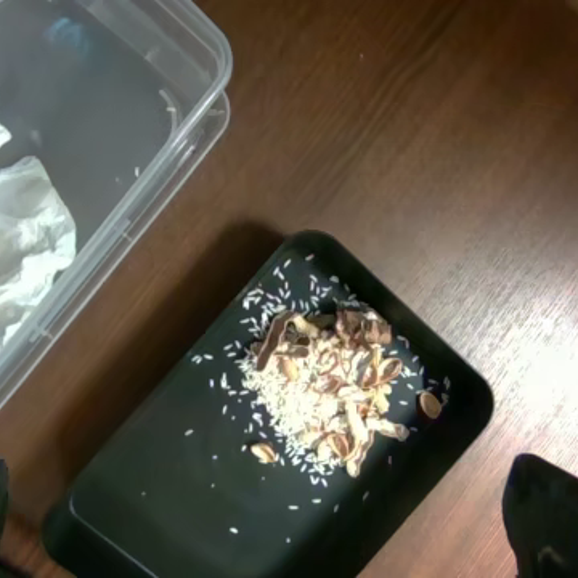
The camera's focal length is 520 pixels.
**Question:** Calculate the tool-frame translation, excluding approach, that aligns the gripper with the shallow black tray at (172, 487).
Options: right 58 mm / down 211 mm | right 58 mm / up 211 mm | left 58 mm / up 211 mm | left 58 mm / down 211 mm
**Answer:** left 58 mm / down 211 mm

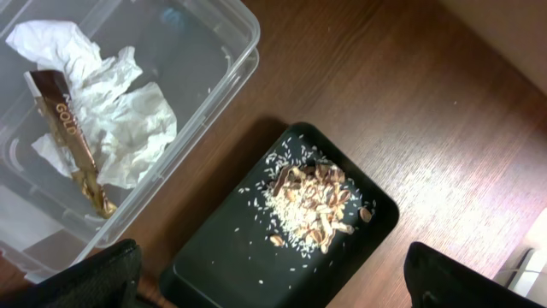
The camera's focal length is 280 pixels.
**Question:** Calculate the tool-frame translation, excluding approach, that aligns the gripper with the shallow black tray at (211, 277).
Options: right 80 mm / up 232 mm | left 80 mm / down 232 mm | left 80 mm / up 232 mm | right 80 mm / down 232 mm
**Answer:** left 80 mm / down 232 mm

